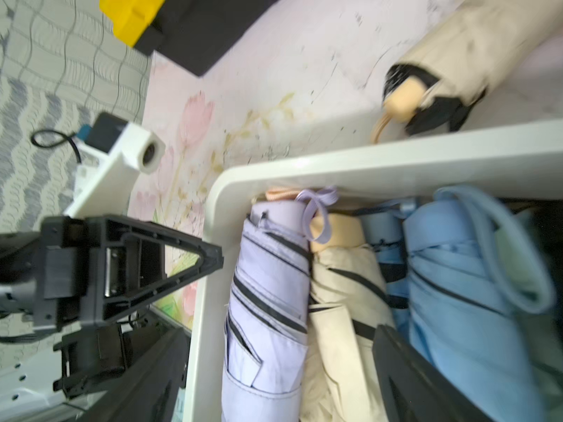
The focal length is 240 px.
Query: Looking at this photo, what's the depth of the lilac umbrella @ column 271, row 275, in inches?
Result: 6.3
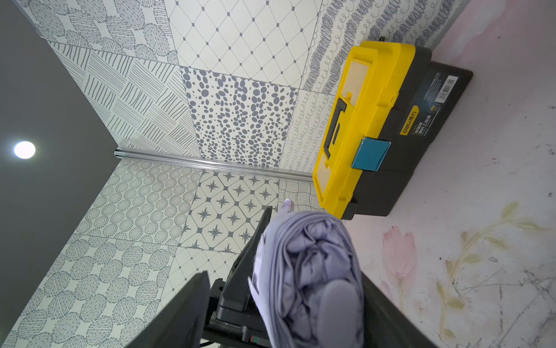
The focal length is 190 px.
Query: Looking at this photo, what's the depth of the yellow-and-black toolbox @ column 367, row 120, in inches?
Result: 14.3
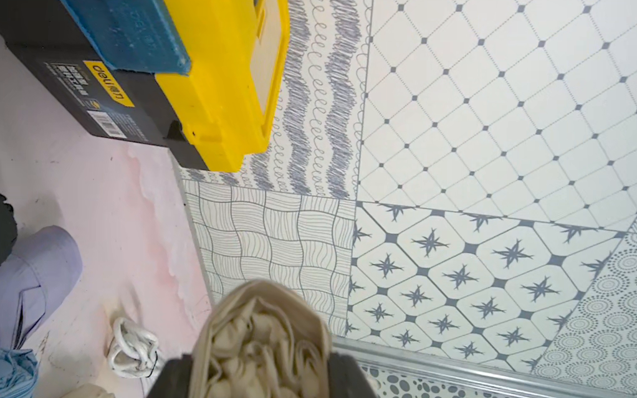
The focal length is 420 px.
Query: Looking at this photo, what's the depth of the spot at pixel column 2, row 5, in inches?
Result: 8.9
